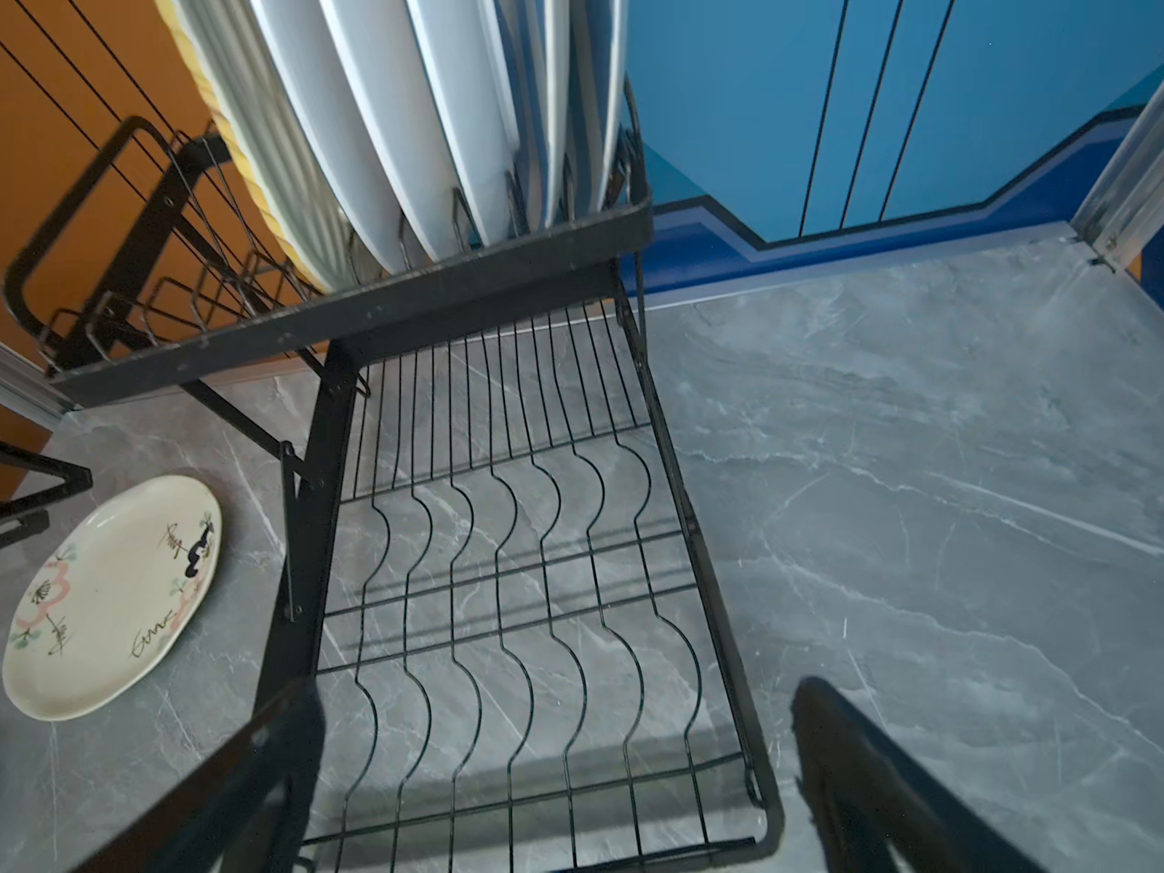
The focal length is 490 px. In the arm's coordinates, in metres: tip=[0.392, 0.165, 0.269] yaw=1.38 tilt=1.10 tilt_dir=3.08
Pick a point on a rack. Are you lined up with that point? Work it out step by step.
Rack: at (503, 623)
Where the gripper would land if lowered vertically: (657, 773)
Error right in the picture ~ -0.104 m
Error up in the picture ~ 0.087 m
Picture right, in the arm's axes = (cos(yaw), sin(yaw)) = (cos(1.38), sin(1.38)) = (0.190, 0.982)
Picture up, in the arm's axes = (-sin(yaw), cos(yaw)) = (-0.982, 0.190)
Move = error right * picture right + error up * picture up = -0.104 * (0.190, 0.982) + 0.087 * (-0.982, 0.190) = (-0.105, -0.086) m
Target = tip + move = (0.392, 0.165) + (-0.105, -0.086) = (0.287, 0.079) m
Distance to move = sqrt((-0.105)**2 + (-0.086)**2) = 0.136 m
Lined up (within 0.02 m)? 0.136 >= 0.02, so no
